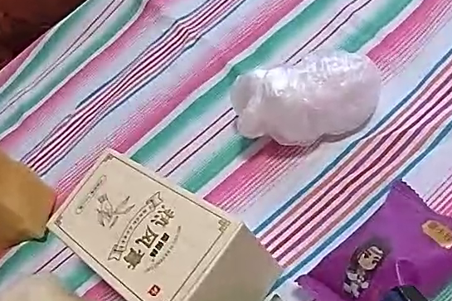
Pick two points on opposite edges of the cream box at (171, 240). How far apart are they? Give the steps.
Physical size ~ 5.1 cm
Opposite edges: (124, 298), (204, 201)
Size in the image = sqrt((204 - 124)**2 + (298 - 201)**2) = 126 px
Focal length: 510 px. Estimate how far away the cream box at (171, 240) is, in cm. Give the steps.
Depth = focal length * physical size / size in the image = 510 * 5.1 / 126 = 20.6 cm
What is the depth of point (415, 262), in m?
0.161
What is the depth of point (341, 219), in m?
0.219
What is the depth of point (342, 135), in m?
0.245
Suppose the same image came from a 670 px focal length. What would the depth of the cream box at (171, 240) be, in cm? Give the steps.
Depth = focal length * physical size / size in the image = 670 * 5.1 / 126 = 27.1 cm
